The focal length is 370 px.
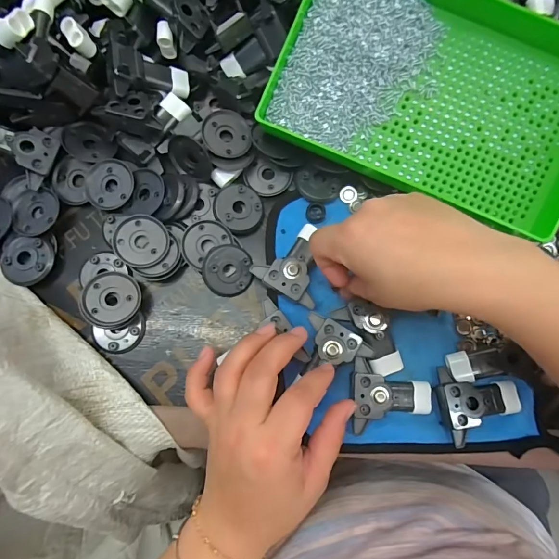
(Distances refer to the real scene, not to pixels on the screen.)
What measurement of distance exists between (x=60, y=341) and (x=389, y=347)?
25.7cm

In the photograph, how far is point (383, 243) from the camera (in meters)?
0.218

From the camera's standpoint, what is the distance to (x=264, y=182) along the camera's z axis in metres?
0.328

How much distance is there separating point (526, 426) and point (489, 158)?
0.214 metres

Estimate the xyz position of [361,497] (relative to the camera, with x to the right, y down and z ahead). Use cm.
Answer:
(7.0, 18.6, 32.0)

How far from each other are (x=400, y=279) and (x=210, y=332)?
16.2 centimetres

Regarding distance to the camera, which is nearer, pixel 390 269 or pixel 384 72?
pixel 390 269

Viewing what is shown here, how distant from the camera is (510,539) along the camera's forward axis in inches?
11.38

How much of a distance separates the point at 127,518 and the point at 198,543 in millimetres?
134

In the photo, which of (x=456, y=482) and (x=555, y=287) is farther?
(x=456, y=482)

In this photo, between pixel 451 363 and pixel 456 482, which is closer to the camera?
pixel 451 363

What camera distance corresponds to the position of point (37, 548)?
1.755 ft

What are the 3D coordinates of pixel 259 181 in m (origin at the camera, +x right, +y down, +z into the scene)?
(-0.018, -0.086, 0.328)

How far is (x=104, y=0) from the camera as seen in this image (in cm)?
31.2

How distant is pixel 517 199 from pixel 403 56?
0.482 ft

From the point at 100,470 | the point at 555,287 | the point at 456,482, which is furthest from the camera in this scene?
the point at 456,482

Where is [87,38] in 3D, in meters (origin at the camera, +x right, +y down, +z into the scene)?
(-0.147, -0.184, 0.286)

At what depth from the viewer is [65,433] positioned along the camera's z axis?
0.255 metres

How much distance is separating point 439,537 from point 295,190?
0.293 meters

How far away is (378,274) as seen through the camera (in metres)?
0.222

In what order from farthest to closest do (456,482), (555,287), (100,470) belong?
(456,482) → (100,470) → (555,287)

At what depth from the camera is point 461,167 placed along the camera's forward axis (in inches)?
11.94

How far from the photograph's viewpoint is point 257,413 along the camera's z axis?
0.222m
